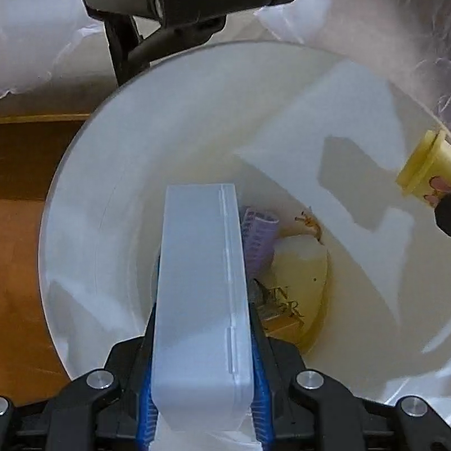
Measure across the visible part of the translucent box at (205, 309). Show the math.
Physical size ≈ 2.7 cm
Endpoints: (156, 309), (248, 309)
Size in the image = 248 - 156 = 92 px
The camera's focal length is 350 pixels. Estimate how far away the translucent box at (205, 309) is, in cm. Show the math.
Depth = focal length · physical size / size in the image = 350 · 2.7 / 92 = 10.3 cm
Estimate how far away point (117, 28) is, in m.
0.443
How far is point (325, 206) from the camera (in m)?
0.338
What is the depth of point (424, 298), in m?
0.229
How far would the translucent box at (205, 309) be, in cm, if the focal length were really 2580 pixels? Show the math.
Depth = focal length · physical size / size in the image = 2580 · 2.7 / 92 = 75.7 cm
